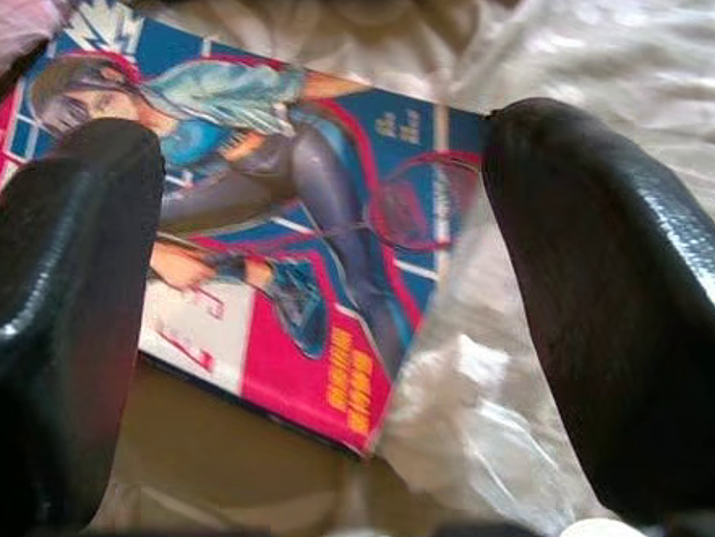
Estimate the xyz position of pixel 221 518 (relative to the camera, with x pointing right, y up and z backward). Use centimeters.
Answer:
(-5.3, -9.6, -25.2)

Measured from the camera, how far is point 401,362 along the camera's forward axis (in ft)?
0.808

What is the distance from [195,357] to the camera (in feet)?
0.803

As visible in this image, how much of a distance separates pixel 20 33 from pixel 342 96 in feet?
0.489

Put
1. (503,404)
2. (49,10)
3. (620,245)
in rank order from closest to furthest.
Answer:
(620,245), (503,404), (49,10)

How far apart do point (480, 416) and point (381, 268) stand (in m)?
0.067

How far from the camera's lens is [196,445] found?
0.827ft

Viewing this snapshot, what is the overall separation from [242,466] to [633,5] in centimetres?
31.5

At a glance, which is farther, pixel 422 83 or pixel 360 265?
pixel 422 83

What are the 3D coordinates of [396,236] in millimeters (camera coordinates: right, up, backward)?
(15, 13, -267)

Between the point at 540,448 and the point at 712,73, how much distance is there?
228mm

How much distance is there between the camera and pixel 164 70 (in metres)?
0.304

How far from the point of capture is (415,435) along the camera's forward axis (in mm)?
238

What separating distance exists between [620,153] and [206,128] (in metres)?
0.245

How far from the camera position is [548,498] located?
0.786 ft

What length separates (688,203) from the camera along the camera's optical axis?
6.6cm

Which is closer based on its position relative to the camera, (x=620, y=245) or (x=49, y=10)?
(x=620, y=245)

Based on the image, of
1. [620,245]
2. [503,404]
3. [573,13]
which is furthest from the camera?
[573,13]

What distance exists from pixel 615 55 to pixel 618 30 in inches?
0.75

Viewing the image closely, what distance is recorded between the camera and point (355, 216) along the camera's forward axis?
0.271 meters

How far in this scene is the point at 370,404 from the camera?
0.239 meters

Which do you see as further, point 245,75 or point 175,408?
point 245,75

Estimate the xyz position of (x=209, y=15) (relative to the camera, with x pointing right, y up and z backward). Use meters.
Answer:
(-0.078, 0.133, -0.333)
